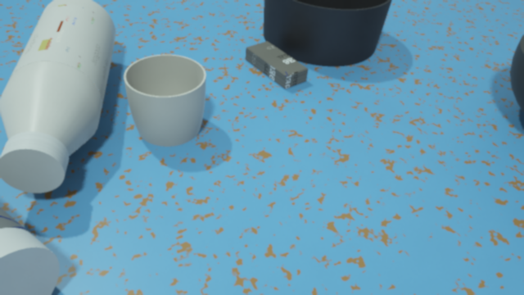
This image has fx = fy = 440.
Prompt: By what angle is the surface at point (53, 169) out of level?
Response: ~90 deg.

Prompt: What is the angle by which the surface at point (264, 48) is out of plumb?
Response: ~90 deg.

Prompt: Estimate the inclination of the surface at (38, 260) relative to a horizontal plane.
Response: ~90 deg.

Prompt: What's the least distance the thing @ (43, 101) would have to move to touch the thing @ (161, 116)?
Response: ~1.5 cm.

